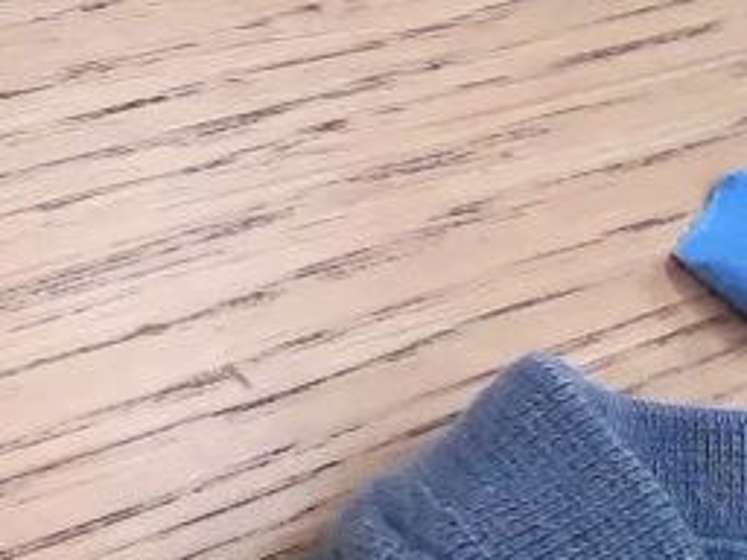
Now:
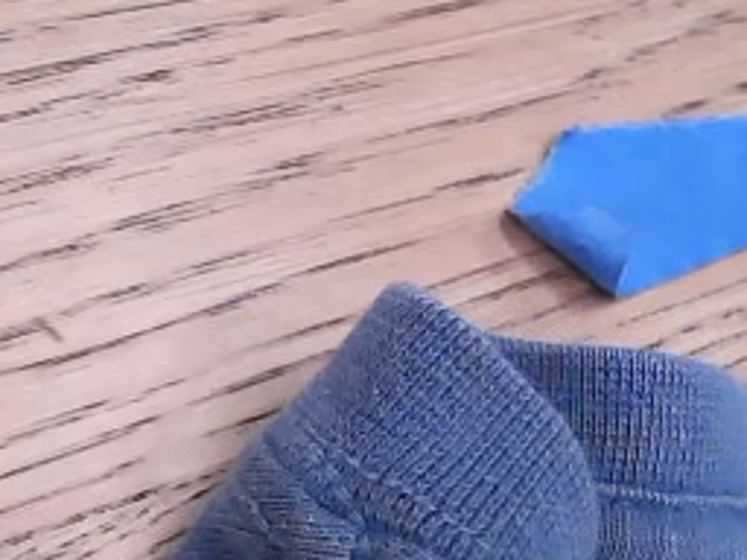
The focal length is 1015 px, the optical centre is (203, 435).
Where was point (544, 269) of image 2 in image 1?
[709, 314]
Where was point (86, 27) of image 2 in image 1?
[267, 78]
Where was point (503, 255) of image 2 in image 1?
[669, 300]
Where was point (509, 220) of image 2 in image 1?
[674, 265]
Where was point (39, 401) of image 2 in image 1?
[232, 444]
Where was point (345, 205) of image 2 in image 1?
[515, 251]
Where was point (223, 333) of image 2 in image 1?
[402, 378]
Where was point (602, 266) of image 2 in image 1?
out of view
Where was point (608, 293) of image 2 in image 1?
out of view
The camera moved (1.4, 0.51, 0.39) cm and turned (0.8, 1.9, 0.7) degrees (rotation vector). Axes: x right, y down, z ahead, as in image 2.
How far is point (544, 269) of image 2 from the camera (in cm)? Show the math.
Same point in image 1: (709, 314)
Lens distortion: small
Corrected for the turn = (709, 314) rotated by (-0.8, -1.9, -0.7) degrees = (665, 324)
Shift in x = 665 - 544 = 121 px
Pixels from centre = 665 - 203 = 462 px
Depth = (focal length × move right - pixels from centre × move ahead) / shift = (1015 × 1.4 - 462 × 0.39) / 121 = (1421 - 180.18) / 121 = 1240.82 / 121 = 10.3 cm
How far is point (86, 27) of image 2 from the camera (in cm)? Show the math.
Same point in image 1: (267, 78)
Lens distortion: small
Corrected for the turn = (267, 78) rotated by (-0.8, -1.9, -0.7) degrees = (229, 94)
Shift in x = 229 - 86 = 143 px
Pixels from centre = 229 - 203 = 26 px
Depth = (focal length × move right - pixels from centre × move ahead) / shift = (1015 × 1.4 - 26 × 0.39) / 143 = (1421 - 10.14) / 143 = 1410.86 / 143 = 9.9 cm
